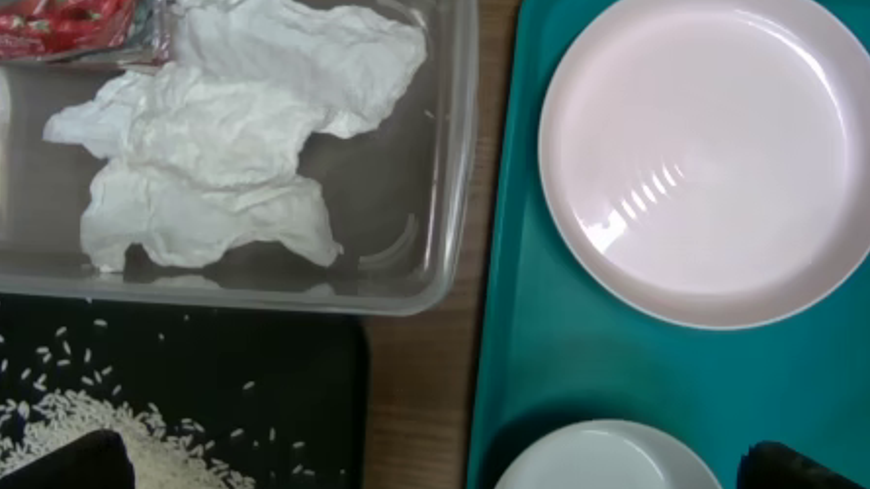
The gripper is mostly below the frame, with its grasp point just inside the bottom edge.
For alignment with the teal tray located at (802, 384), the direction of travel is right.
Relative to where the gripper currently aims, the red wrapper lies 17.7 cm to the left and 3.2 cm up.
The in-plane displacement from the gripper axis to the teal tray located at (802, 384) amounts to 20.0 cm to the right and 15.0 cm down.
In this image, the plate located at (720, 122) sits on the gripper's right.
